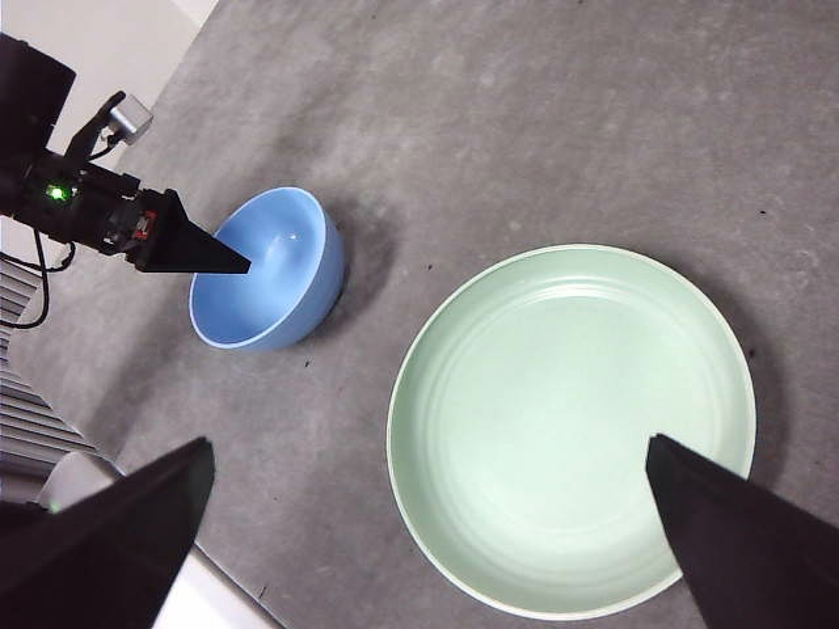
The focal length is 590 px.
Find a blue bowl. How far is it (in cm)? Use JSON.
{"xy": [264, 308], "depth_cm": 48.7}
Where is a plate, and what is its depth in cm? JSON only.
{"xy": [572, 353], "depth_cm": 34.5}
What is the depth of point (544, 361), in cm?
34.9
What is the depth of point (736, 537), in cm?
9.1
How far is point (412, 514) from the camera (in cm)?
32.7
